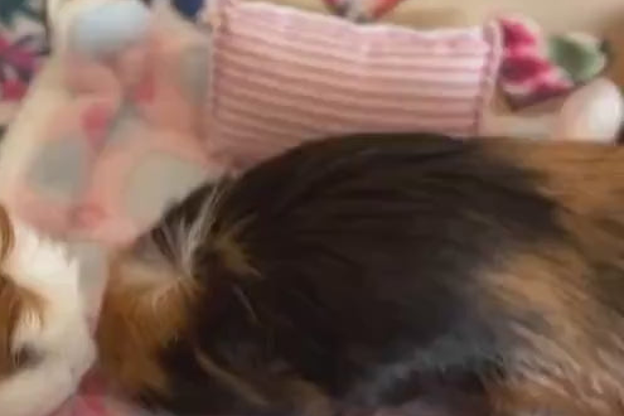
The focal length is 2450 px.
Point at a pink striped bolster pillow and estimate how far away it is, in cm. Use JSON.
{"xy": [337, 78], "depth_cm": 116.0}
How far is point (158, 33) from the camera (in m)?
1.266
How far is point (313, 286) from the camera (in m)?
1.017
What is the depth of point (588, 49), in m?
1.225
